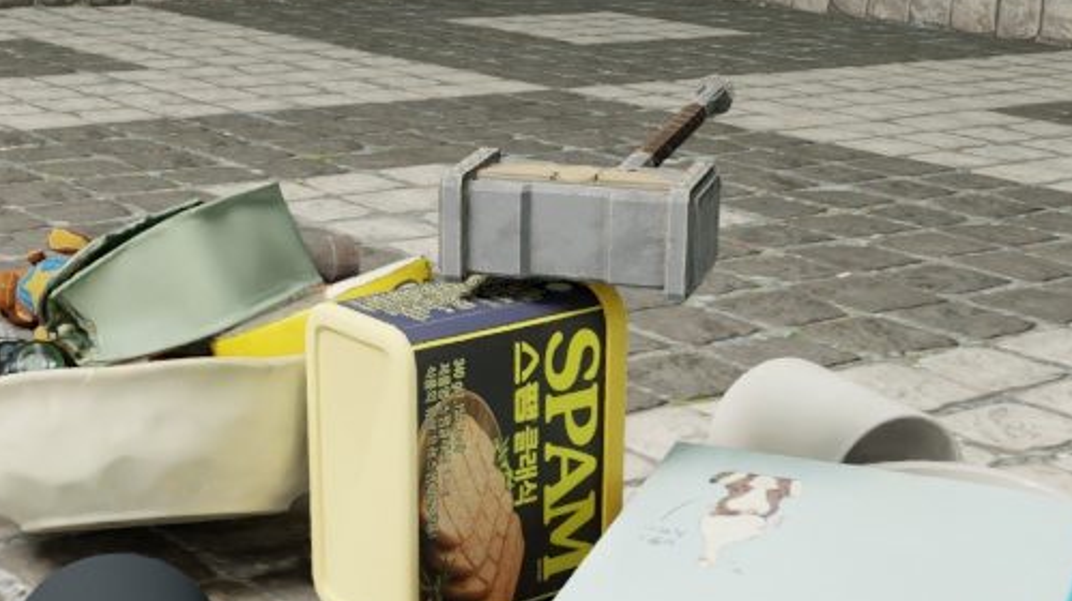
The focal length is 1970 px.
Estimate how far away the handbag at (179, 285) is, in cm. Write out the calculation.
Edges: (41, 336), (298, 224)
Actual size ≈ 14.4 cm
Size in pixels = sqrt((298 - 41)^2 + (336 - 224)^2) = 280 px
Distance from the camera = focal length * actual size / size in pixels = 1970 * 14.4 / 280 = 101.3 cm
